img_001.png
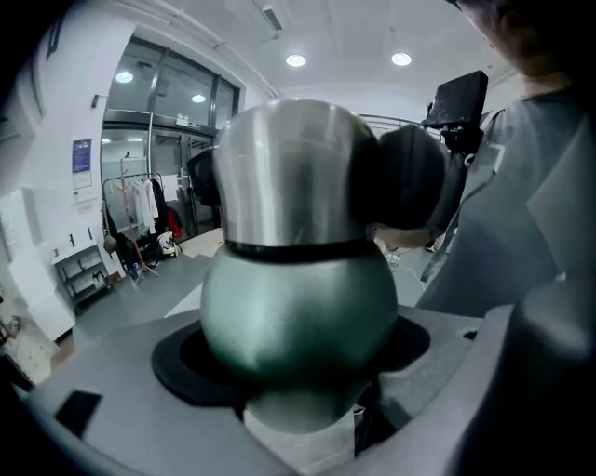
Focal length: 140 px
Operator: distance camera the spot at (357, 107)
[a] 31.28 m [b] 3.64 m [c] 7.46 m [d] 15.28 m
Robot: b
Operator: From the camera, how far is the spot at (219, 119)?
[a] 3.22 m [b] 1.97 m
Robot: a
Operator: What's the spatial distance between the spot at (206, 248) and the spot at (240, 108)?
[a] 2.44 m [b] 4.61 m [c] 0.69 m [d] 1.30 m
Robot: b
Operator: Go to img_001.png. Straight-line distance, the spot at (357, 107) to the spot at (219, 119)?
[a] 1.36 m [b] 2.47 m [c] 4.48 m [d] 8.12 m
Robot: c
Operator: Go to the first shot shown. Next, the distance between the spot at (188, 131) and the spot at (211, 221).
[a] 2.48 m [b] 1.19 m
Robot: a
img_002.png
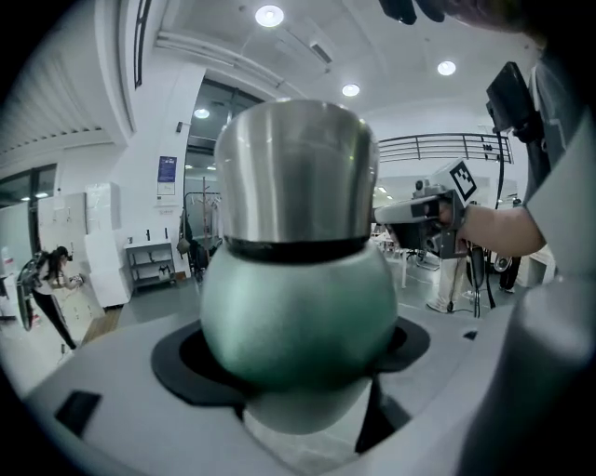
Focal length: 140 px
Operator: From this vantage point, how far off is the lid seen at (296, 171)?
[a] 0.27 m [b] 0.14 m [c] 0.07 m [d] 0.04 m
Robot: c
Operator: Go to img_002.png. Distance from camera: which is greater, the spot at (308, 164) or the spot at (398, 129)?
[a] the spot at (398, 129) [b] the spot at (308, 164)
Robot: a
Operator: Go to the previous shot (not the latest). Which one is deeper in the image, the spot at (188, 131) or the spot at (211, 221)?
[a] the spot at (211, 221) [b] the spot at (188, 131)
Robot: a
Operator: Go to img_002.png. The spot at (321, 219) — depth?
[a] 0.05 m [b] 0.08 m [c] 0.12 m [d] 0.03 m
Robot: b
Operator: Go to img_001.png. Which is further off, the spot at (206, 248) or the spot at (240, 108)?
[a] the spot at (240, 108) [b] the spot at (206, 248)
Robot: a
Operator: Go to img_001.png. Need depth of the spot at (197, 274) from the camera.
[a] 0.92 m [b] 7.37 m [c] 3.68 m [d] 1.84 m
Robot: d
